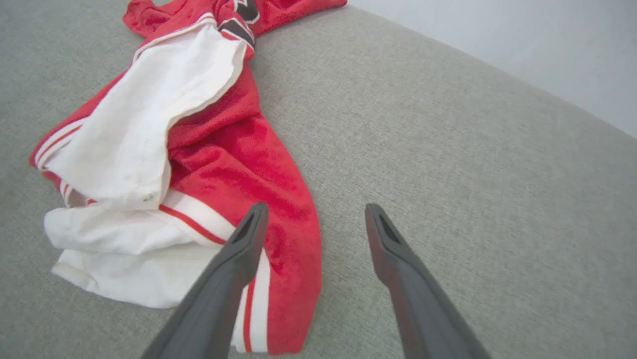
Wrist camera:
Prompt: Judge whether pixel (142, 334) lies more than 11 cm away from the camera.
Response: Yes.

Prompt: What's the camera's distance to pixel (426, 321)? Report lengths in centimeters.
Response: I'd estimate 6.1 cm.

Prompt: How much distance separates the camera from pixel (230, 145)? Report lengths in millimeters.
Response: Pixel (230, 145) sits about 163 mm away.

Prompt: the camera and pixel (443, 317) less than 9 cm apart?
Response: Yes.

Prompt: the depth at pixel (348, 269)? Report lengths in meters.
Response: Estimated at 0.155 m.

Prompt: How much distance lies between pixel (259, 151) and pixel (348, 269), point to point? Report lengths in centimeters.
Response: It's about 9.6 cm.

